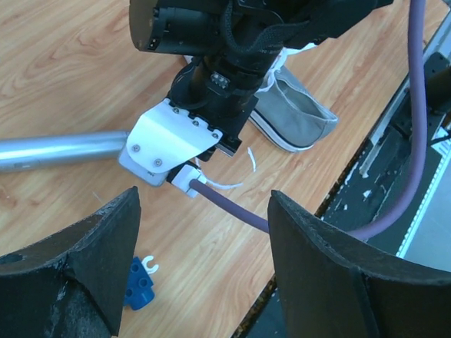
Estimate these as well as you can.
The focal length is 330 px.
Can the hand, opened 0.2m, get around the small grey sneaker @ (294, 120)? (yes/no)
Yes.

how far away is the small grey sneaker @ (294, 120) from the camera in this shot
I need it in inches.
16.3in.

